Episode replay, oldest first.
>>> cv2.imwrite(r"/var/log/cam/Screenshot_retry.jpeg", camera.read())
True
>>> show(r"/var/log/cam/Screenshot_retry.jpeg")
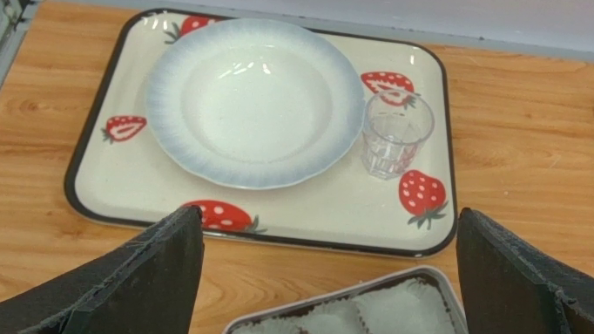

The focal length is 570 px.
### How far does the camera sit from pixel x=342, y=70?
57.4 cm

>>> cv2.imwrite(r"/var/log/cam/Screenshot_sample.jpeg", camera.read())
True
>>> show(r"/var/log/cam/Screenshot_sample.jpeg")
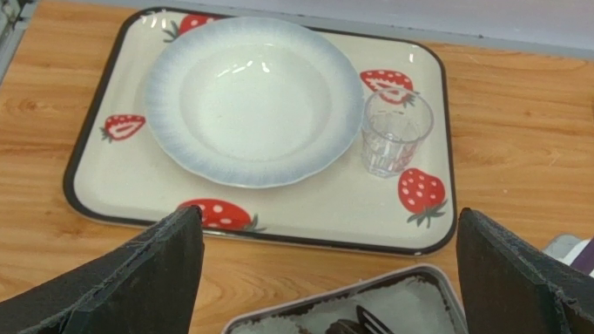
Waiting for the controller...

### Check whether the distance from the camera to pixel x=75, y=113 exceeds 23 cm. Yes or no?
Yes

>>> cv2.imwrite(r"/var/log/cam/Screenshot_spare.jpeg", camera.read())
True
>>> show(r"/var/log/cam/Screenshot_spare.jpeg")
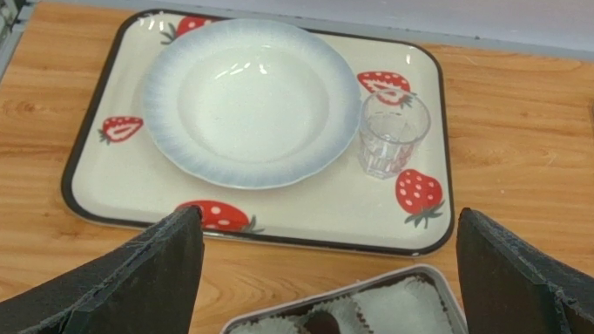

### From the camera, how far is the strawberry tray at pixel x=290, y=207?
52.8 cm

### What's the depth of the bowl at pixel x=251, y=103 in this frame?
57.3 cm

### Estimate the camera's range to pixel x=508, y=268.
10.4 cm

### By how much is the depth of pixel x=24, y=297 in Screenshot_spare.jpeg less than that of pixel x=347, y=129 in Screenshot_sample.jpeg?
44.6 cm

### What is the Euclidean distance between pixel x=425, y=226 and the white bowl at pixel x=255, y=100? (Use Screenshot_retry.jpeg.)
20.9 cm

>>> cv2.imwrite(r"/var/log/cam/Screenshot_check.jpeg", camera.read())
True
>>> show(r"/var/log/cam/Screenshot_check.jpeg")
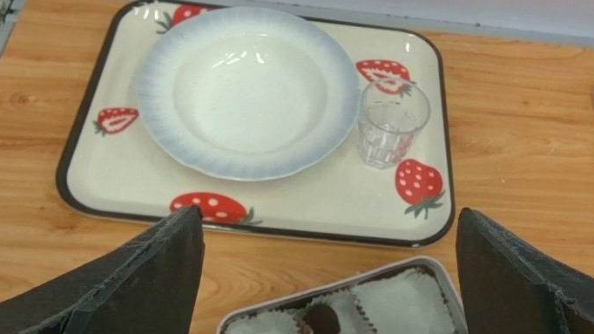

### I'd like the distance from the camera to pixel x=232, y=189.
52.1 cm

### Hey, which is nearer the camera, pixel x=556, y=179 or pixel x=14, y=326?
Pixel x=14, y=326

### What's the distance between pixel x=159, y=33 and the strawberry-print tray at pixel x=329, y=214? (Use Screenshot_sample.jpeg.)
27.7 cm

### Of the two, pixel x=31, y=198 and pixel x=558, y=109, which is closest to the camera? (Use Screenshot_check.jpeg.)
Pixel x=31, y=198

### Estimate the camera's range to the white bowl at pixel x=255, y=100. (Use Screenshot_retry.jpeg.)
57.4 cm

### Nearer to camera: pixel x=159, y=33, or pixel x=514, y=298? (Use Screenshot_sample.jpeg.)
Pixel x=514, y=298

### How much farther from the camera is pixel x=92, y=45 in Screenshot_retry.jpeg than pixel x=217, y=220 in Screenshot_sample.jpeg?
11.0 cm

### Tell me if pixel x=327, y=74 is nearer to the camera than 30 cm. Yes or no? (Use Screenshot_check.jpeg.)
No

